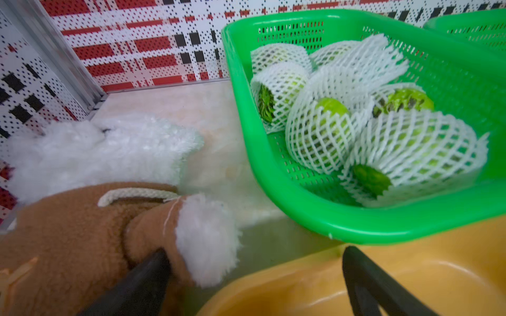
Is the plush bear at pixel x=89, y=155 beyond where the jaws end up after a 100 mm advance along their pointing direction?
No

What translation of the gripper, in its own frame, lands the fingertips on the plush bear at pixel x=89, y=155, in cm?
12.0 cm left, 3.0 cm up, 5.3 cm forward

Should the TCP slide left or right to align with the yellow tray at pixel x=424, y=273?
Right

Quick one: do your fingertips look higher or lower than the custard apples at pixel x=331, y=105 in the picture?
Lower

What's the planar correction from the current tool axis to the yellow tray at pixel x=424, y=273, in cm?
13.8 cm right, 5.8 cm down

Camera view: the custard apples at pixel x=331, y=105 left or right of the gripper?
Right

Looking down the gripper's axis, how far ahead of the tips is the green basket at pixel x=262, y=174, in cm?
2.4 cm

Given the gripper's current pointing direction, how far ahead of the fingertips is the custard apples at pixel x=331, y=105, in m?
0.103 m

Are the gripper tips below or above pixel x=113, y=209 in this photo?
Below

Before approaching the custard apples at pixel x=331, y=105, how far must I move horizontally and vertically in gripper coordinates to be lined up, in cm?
7.0 cm right, 5.3 cm up

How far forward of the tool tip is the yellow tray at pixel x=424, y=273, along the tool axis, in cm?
2.6 cm

